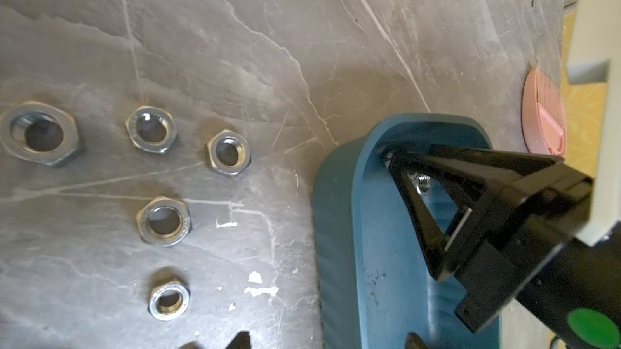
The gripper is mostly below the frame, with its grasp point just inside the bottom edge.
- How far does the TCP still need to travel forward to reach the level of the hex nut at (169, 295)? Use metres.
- The along-axis distance from the fingertips to the hex nut at (169, 295) works out to 0.046 metres.
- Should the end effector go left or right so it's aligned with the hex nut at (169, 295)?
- For alignment with the hex nut at (169, 295), the direction of travel is left.
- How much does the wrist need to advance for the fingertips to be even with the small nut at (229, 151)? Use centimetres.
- Along the gripper's pointing direction, the small nut at (229, 151) lies ahead of the fingertips by 9.5 centimetres.
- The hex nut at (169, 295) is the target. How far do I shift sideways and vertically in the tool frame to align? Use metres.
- The alignment correction needed for the hex nut at (169, 295) in the end effector's frame is 0.086 metres left and 0.023 metres down.
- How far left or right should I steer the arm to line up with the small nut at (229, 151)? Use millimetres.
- Relative to the jaws, the side-to-side position of the small nut at (229, 151) is 58 millimetres left.
